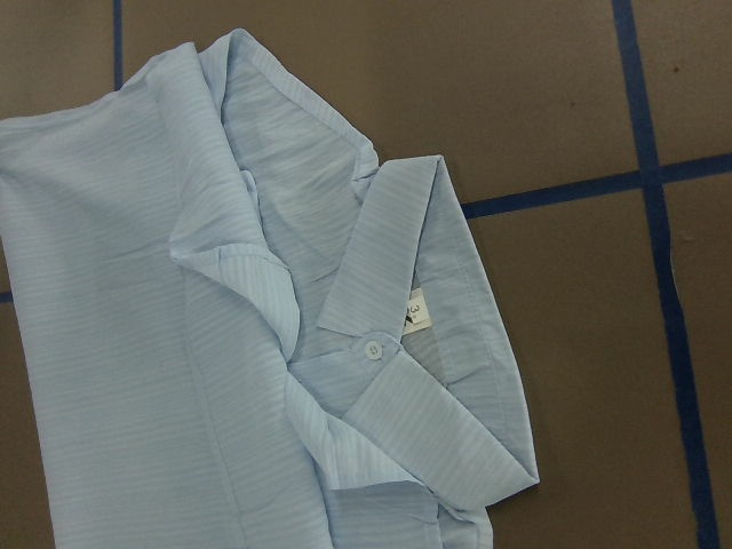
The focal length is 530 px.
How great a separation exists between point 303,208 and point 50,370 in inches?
10.72

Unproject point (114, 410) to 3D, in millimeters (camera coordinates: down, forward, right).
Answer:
(108, 417, -199)

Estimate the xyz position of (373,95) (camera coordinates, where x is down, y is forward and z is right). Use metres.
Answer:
(-0.120, 0.358, 0.004)

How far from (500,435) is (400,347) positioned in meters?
0.077

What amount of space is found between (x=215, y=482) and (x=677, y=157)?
1.161 feet

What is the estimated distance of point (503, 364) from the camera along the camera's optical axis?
0.306 metres

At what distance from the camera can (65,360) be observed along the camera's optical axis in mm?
446

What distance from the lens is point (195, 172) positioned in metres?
0.409

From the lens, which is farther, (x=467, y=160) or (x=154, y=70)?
(x=154, y=70)

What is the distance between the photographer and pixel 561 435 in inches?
11.49

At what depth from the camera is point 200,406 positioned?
1.257 ft

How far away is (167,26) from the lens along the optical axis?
1.467 ft

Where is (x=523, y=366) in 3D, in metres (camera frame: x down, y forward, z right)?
(0.054, 0.304, 0.089)

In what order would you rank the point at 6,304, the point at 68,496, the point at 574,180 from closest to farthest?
1. the point at 574,180
2. the point at 68,496
3. the point at 6,304

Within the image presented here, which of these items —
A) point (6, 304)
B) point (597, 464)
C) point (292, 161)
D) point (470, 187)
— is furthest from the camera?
point (6, 304)

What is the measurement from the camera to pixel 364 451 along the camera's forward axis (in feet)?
1.061

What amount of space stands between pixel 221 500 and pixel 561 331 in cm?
25.3

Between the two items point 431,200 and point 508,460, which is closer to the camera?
point 508,460

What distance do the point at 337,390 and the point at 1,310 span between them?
1.166ft

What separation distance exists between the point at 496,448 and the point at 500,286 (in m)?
0.093

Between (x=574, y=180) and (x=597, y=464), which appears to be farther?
(x=574, y=180)

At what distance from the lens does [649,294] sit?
0.927 ft

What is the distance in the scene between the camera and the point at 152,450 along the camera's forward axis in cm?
39.6
